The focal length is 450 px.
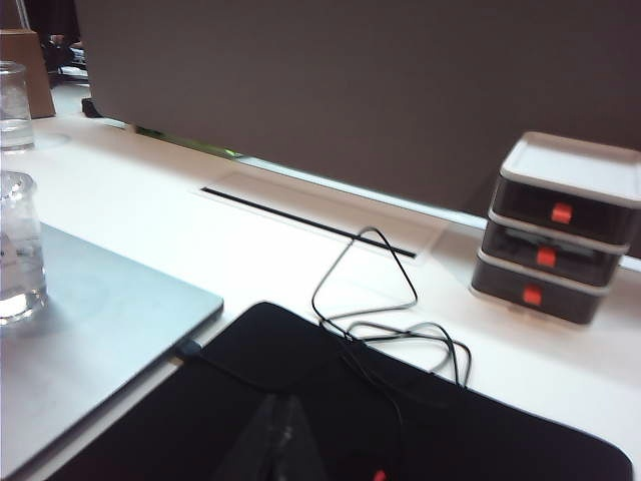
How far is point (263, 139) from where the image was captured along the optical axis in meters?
0.794

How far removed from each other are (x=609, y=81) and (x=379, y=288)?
344 mm

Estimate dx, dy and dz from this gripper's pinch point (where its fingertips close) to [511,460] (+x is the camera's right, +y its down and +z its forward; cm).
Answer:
(14.6, 12.7, 24.4)

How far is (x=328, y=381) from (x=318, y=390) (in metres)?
0.013

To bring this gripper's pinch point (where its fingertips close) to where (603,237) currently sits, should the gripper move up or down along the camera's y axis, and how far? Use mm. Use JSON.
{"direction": "up", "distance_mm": 38}

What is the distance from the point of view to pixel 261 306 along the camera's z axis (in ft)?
1.576

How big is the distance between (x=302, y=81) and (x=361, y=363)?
1.520 ft

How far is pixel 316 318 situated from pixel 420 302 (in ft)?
0.393

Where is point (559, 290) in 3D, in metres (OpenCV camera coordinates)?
(0.240, 0.053, 0.472)

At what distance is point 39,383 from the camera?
361 mm

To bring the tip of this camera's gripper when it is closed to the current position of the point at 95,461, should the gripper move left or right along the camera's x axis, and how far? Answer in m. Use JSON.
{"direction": "left", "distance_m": 0.153}

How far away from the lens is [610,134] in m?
0.530

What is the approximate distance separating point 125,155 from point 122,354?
556mm

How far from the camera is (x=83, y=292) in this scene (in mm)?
462

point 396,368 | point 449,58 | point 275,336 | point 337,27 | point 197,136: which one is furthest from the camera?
point 197,136

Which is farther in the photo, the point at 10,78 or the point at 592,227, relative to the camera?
the point at 10,78

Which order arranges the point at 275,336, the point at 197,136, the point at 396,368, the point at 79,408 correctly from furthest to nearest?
the point at 197,136
the point at 275,336
the point at 396,368
the point at 79,408

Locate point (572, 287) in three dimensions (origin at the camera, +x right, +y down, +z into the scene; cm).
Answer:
(24.8, 4.8, 46.2)

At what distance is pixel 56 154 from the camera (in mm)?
833

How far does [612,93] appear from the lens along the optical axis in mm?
512

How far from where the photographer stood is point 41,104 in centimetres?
101.7

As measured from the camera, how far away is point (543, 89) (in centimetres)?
54.4

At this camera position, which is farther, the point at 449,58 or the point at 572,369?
the point at 449,58

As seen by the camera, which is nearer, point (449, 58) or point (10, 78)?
point (449, 58)

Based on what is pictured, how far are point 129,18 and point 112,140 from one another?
231 millimetres

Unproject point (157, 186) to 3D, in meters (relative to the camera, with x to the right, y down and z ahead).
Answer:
(-0.272, -0.084, 0.736)

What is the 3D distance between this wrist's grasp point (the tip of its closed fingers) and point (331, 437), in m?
0.277
